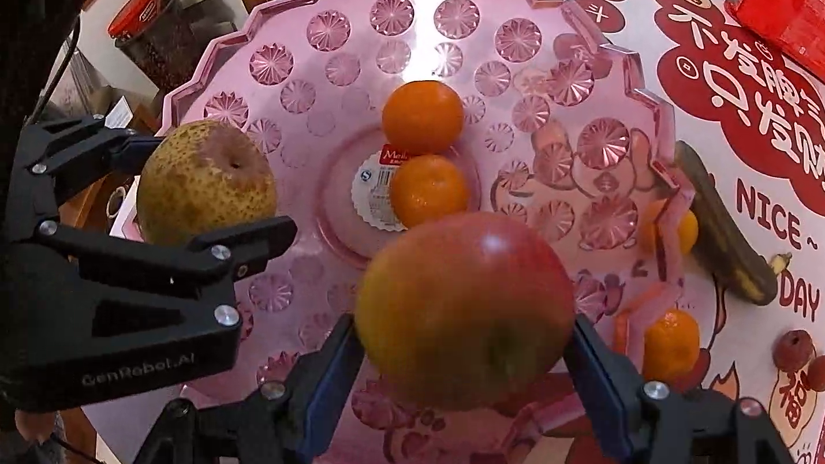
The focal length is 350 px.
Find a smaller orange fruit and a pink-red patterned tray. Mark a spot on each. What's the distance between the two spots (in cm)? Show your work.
Smaller orange fruit: at (428, 187), depth ≈ 16.2 cm
Pink-red patterned tray: at (566, 145), depth ≈ 18.1 cm
Offset across the image ≈ 7.6 cm
Depth offset = 18.1 - 16.2 = 1.9 cm
Total distance = √(offset across the image² + depth offset²) = √(7.6² + 1.9²) = 7.8 cm
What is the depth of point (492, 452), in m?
0.094
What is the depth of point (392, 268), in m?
0.090
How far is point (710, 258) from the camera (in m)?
0.172
